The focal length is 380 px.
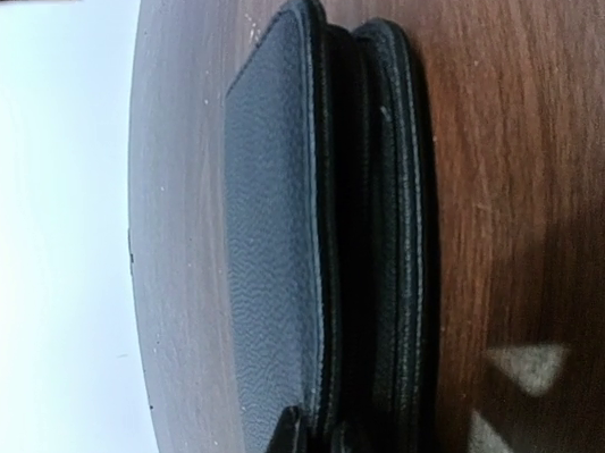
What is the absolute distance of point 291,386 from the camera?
0.309ft

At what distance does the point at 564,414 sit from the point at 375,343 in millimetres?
53

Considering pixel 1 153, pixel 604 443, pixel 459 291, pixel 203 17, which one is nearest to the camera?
pixel 604 443

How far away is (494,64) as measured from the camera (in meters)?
0.08

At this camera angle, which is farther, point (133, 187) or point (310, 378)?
point (133, 187)

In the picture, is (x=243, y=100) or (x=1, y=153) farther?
(x=1, y=153)

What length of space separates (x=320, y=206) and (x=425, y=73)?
0.182 ft

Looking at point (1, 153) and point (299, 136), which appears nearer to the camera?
point (299, 136)

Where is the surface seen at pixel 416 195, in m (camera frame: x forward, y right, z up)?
(0.089, 0.027, 0.007)

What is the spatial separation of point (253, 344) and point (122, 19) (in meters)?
0.71

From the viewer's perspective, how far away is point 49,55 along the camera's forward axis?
20.94 inches

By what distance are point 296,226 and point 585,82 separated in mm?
74

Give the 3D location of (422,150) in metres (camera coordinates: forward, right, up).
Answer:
(0.092, 0.030, 0.019)

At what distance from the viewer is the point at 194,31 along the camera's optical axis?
279 mm

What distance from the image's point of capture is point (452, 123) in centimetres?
9.5

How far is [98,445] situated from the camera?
63.0 centimetres

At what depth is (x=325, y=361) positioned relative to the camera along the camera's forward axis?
7.9cm

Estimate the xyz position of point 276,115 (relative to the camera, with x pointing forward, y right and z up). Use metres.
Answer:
(0.101, -0.007, 0.030)

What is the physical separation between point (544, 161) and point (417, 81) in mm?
39

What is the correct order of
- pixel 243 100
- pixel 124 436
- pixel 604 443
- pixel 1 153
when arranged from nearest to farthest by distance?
pixel 604 443, pixel 243 100, pixel 1 153, pixel 124 436

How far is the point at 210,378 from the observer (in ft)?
0.93

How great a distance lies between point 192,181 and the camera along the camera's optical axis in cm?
28.3

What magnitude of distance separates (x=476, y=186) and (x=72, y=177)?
2.201 feet
